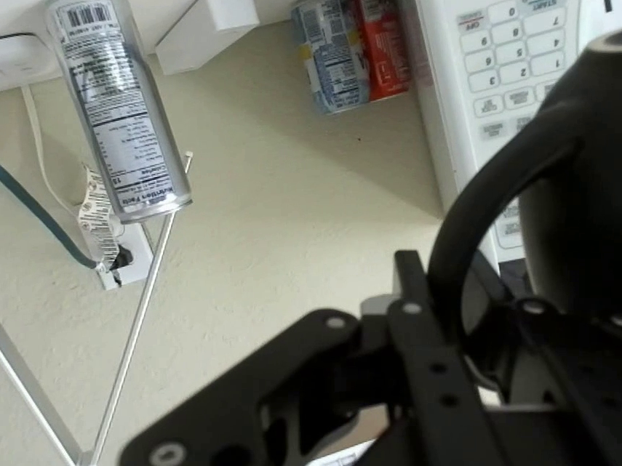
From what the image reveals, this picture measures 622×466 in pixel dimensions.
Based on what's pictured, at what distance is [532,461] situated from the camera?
0.082m

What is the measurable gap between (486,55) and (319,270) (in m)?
0.447

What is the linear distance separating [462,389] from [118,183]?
1.080ft

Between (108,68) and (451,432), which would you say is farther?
(108,68)

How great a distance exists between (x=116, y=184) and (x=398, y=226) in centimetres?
42.9

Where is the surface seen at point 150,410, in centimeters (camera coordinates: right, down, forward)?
(-21.3, 23.7, 72.9)

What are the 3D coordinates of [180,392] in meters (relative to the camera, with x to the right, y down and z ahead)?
(-0.174, 0.214, 0.729)

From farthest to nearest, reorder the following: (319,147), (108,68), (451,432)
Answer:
(319,147), (108,68), (451,432)

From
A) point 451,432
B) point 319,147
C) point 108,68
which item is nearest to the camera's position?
point 451,432

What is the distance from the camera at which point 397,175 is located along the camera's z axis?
0.704 metres

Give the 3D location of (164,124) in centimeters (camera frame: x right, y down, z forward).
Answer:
(-10.4, -7.7, 38.3)

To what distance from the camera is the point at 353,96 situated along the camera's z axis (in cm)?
55.9

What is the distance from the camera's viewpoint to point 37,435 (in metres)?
0.711

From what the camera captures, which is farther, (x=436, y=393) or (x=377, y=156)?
(x=377, y=156)

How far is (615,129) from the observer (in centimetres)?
11.6

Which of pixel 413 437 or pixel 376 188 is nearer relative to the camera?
pixel 413 437

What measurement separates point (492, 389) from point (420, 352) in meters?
0.043

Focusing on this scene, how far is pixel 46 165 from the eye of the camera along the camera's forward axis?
0.650 meters

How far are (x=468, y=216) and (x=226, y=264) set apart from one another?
591mm

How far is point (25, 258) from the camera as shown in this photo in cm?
66.9

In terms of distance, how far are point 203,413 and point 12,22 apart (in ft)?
1.271

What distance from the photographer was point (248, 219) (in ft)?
2.276

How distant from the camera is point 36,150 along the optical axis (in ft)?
2.105
